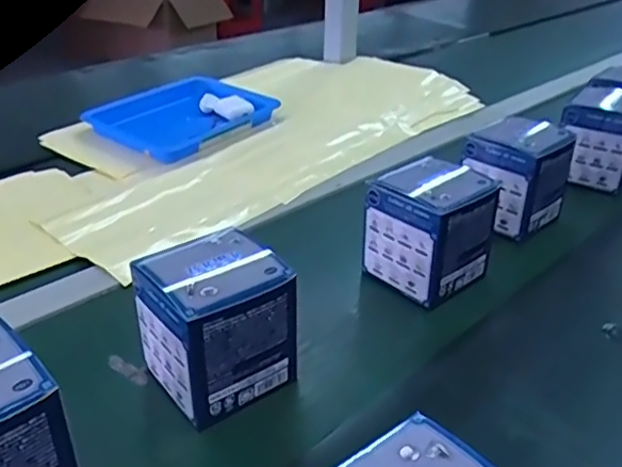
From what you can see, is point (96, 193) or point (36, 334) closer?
point (36, 334)

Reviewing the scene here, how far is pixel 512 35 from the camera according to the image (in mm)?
1307

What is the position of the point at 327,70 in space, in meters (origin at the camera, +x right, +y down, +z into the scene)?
(0.028, -0.276, 1.073)

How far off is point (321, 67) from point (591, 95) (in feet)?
1.613

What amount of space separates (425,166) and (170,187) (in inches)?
11.63

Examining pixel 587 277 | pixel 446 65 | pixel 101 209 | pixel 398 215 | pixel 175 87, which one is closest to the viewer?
pixel 398 215

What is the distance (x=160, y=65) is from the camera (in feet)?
3.794

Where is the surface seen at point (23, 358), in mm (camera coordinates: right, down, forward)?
(-149, 65, 329)

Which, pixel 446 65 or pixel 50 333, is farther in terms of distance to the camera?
pixel 446 65

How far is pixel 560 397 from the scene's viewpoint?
439mm

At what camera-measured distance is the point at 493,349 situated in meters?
0.508

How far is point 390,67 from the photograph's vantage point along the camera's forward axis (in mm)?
1047

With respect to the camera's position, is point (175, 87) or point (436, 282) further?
point (175, 87)

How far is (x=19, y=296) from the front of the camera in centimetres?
53.5

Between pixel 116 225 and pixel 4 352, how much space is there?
0.314 meters

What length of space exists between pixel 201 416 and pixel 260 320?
7.4cm

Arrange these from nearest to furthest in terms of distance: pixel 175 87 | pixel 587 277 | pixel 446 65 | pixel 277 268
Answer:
pixel 277 268, pixel 587 277, pixel 175 87, pixel 446 65

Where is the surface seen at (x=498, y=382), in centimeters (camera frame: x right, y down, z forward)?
(13.8, 10.9, 46.3)

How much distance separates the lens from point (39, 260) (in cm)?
58.3

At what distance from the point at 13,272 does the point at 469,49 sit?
1047mm

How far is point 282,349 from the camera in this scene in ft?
1.408

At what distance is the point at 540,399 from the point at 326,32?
2.571 ft

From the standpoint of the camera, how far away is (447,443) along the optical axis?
0.916 feet
